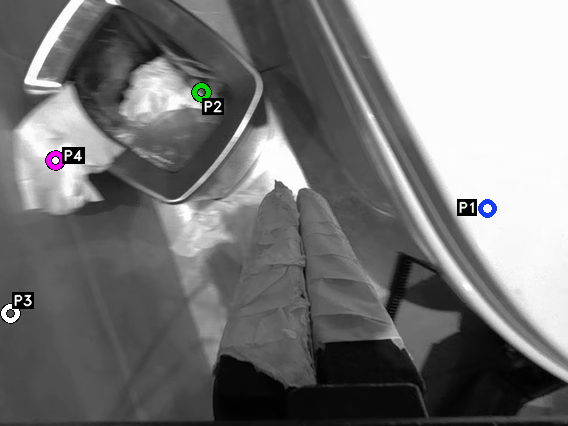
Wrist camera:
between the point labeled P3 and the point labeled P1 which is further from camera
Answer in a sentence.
The farther one is the point labeled P3.
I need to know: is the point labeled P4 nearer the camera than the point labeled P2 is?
Yep.
